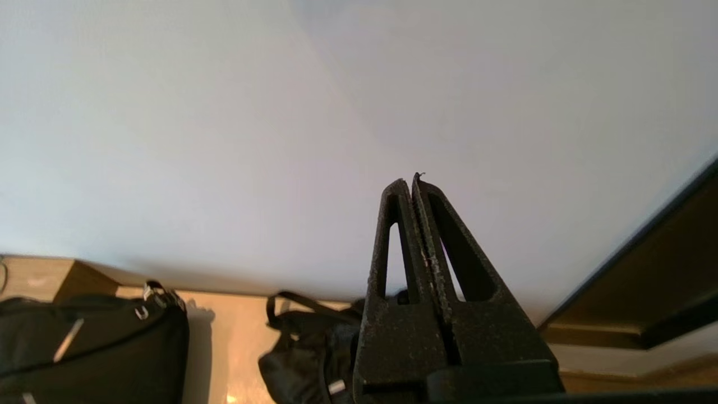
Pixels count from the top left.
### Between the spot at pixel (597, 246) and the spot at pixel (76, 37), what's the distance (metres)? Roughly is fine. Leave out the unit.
0.80

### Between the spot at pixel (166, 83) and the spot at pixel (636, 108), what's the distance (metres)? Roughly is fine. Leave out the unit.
0.54

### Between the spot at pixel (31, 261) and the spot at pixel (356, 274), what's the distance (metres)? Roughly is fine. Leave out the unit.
0.85

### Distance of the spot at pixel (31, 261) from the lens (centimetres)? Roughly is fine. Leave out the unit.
92

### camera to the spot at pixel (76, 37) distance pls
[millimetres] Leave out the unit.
389

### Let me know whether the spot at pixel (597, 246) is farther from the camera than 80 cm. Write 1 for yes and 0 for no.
0

